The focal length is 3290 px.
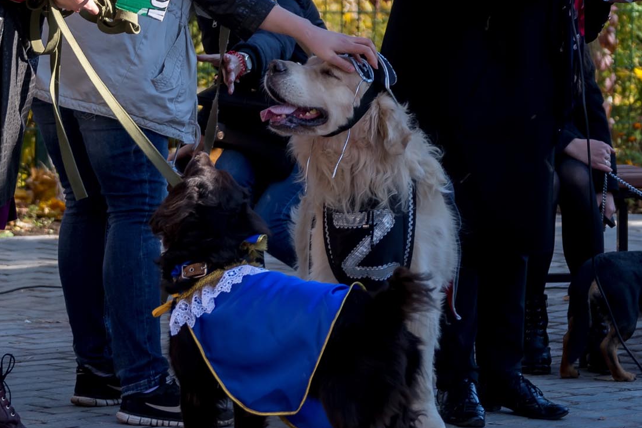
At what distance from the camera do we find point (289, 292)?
874cm

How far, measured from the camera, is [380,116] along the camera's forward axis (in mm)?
10394

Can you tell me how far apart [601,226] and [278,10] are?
169 inches

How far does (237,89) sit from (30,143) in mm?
8745

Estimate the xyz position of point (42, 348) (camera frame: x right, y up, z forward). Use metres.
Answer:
(-1.18, -0.57, 13.93)

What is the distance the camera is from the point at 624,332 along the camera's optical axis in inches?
495

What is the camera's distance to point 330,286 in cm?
872

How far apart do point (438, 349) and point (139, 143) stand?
209cm

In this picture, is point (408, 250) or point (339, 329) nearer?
point (339, 329)

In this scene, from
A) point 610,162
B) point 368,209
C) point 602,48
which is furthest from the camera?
point 602,48

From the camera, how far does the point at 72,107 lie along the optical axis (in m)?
10.8

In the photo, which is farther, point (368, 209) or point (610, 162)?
point (610, 162)

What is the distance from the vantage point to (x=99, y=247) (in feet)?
37.9

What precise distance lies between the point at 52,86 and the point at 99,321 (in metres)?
2.49

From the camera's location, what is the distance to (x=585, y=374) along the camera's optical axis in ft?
43.2

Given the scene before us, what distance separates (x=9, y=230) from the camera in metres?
20.1

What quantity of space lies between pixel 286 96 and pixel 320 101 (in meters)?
0.11

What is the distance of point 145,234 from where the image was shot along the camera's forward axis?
10926 millimetres

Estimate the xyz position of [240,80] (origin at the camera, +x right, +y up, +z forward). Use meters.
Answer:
(-0.29, 0.48, 11.86)

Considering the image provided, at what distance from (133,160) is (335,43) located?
1.67 meters

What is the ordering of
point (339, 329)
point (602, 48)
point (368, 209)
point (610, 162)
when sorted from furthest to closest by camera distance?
point (602, 48) > point (610, 162) > point (368, 209) > point (339, 329)

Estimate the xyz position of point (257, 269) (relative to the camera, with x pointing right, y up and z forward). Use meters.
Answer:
(-0.17, -0.15, 8.96)
